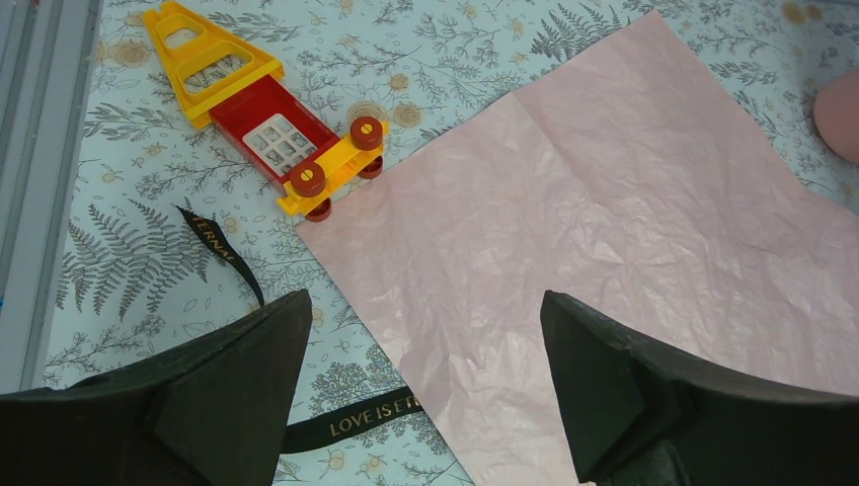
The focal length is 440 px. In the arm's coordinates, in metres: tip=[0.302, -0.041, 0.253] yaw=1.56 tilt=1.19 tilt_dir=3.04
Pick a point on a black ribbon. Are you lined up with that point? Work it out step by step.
Black ribbon: pixel (204, 227)
Going straight down, the gripper lands at: (370, 351)
Gap right in the image ≈ -0.144 m
Gap up in the image ≈ 0.098 m
Image right, in the arm's axes = (cos(yaw), sin(yaw)) = (cos(1.56), sin(1.56)) = (0.011, 1.000)
Image up, in the arm's axes = (-sin(yaw), cos(yaw)) = (-1.000, 0.011)
Move = gap right × image right + gap up × image up = -0.144 × (0.011, 1.000) + 0.098 × (-1.000, 0.011) = (-0.100, -0.143) m
New position = tip + move = (0.302, -0.041) + (-0.100, -0.143) = (0.202, -0.184) m
Distance to move = √((-0.100)² + (-0.143)²) = 0.174 m
Lined up (within 0.02 m)? 0.174 ≥ 0.02, so no
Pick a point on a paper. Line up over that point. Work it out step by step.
Paper: pixel (610, 192)
Going straight down, the gripper lands at: (370, 351)
Gap right in the image ≈ 0.247 m
Gap up in the image ≈ 0.168 m
Image right, in the arm's axes = (cos(yaw), sin(yaw)) = (cos(1.56), sin(1.56)) = (0.011, 1.000)
Image up, in the arm's axes = (-sin(yaw), cos(yaw)) = (-1.000, 0.011)
Move = gap right × image right + gap up × image up = 0.247 × (0.011, 1.000) + 0.168 × (-1.000, 0.011) = (-0.165, 0.249) m
New position = tip + move = (0.302, -0.041) + (-0.165, 0.249) = (0.137, 0.208) m
Distance to move = √((-0.165)² + 0.249²) = 0.299 m
Already lined up (within 0.02 m)? 0.299 ≥ 0.02, so no
